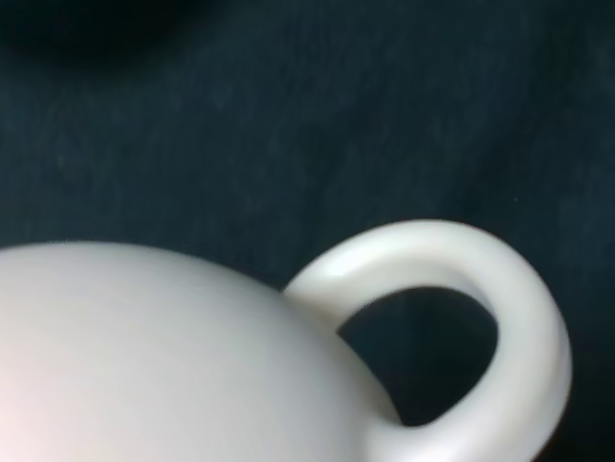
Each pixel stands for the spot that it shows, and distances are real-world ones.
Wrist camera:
Input: How far does the spot at column 504, row 195 sit from the spot at column 601, row 435?
Output: 96 mm
Input: Estimate the camera's range to the spot at column 470, row 10.
Output: 264 mm
Input: depth of the spot at column 56, row 131
Output: 284 mm
Input: What distance separates the spot at column 401, row 17 from the camera?
Output: 266 mm
Input: What's the distance to the spot at column 455, row 87 from the camera position?
Output: 270 mm
Input: Tell me how far into the scene the spot at column 504, row 195 sits, measured from the camera.
Output: 277 mm
